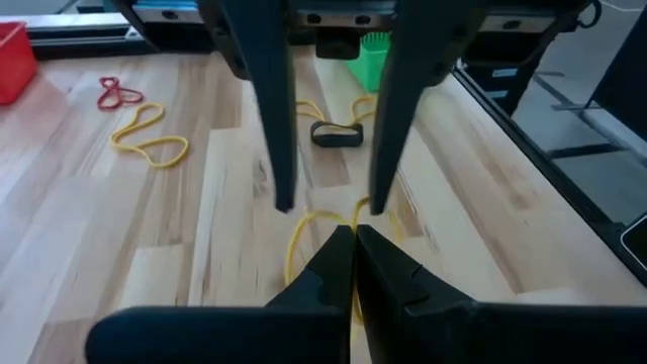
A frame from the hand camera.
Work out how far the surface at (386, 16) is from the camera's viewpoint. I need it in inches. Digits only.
5.1

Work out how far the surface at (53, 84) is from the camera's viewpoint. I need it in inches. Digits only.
16.2

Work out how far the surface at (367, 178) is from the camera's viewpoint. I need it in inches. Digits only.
11.9

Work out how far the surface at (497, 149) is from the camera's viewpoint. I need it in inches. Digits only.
13.2

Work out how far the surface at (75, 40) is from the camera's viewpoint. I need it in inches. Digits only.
18.3

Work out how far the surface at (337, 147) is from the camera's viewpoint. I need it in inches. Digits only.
13.1

